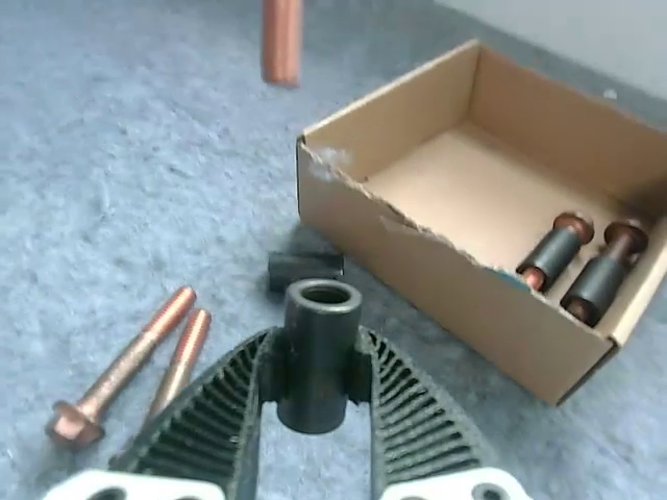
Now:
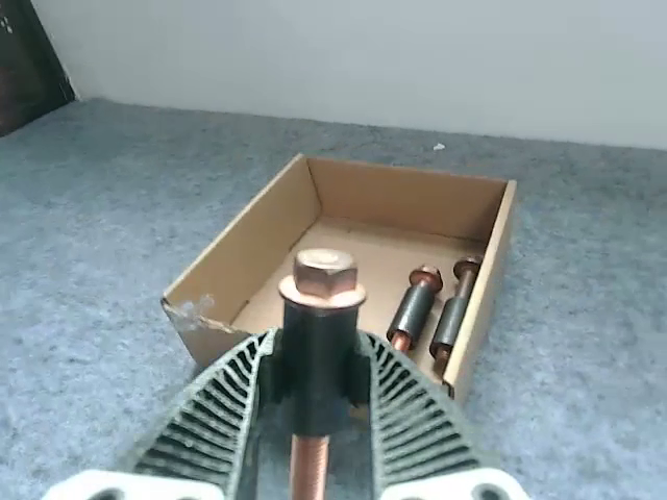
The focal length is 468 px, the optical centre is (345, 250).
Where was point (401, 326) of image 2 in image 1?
[539, 263]
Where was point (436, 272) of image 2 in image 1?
[590, 222]
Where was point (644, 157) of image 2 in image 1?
out of view
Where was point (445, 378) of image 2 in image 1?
[612, 334]
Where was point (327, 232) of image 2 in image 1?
[466, 141]
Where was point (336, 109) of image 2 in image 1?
[505, 15]
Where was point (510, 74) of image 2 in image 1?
out of view
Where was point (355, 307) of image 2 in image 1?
moved
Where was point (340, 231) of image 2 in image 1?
[480, 144]
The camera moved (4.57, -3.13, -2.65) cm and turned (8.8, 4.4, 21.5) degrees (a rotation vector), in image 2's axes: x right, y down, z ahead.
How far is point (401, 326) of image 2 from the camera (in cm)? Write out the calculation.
In image 1: (539, 263)
Lens distortion: small
Without the rotation = (539, 263) rotated by (-8.8, -4.4, -21.5) degrees = (504, 268)
Disparity in x = 504 - 401 = 103 px
Pixels from centre = 504 - 345 = 159 px
Depth = (focal length * move right - pixels from centre * move ahead) / disparity = (468 * 4.57 - 159 * (-2.65)) / 103 = (2138.76 - (-421.35)) / 103 = 2560.11 / 103 = 24.9 cm
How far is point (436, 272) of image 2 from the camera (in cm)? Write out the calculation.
In image 1: (590, 222)
Lens distortion: small
Without the rotation = (590, 222) rotated by (-8.8, -4.4, -21.5) degrees = (531, 215)
Disparity in x = 531 - 436 = 95 px
Pixels from centre = 531 - 345 = 186 px
Depth = (focal length * move right - pixels from centre * move ahead) / disparity = (468 * 4.57 - 186 * (-2.65)) / 95 = (2138.76 - (-492.9)) / 95 = 2631.66 / 95 = 27.7 cm
